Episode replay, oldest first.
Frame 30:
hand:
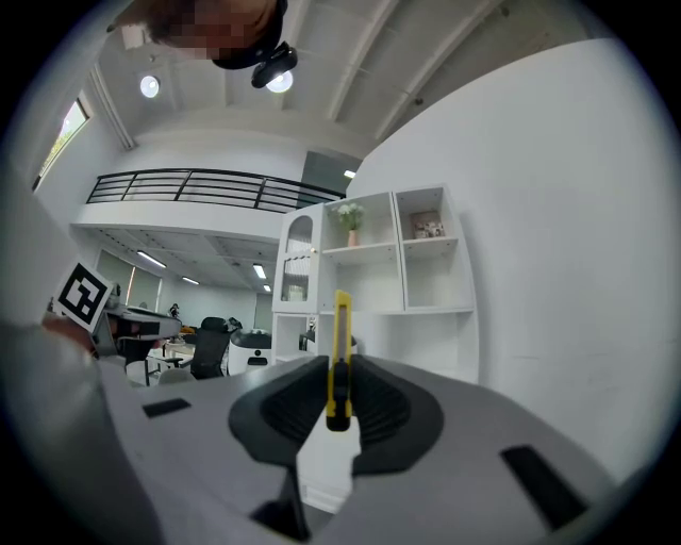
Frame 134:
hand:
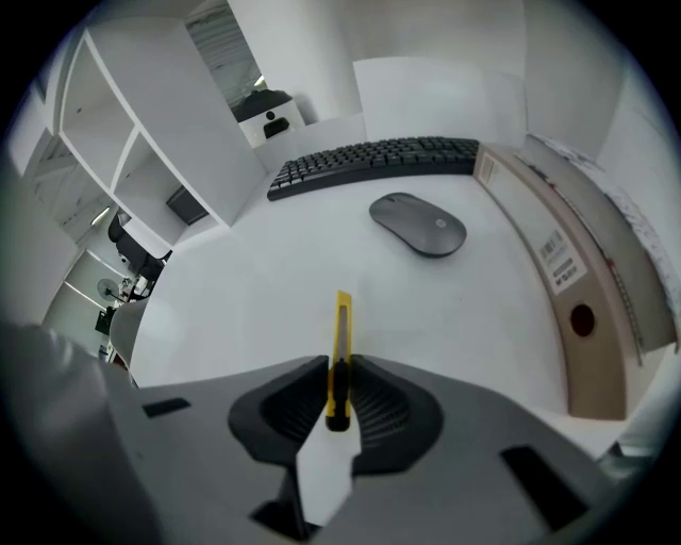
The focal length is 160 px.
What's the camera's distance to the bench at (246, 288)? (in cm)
It's roughly 17.8 centimeters from the lens.
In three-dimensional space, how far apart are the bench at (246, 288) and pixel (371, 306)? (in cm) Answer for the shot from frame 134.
The distance is about 14.8 centimeters.
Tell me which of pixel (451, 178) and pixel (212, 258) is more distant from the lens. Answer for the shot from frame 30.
It would be pixel (212, 258).
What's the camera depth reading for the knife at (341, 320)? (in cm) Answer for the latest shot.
Maybe 11.6 centimeters.
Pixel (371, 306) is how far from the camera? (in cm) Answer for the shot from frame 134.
13.3 centimeters, roughly.
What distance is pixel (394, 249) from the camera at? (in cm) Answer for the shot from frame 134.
15.5 centimeters, roughly.
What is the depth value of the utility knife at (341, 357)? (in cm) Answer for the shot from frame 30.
Roughly 10.5 centimeters.
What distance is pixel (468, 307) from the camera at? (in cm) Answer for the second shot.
It's about 11.0 centimeters away.
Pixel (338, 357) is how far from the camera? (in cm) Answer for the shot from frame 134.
About 10.6 centimeters from the camera.
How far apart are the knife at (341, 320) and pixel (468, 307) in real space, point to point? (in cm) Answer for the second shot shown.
~10.5 centimeters
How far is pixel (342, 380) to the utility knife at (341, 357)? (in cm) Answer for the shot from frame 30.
Around 1.7 centimeters, point to point.
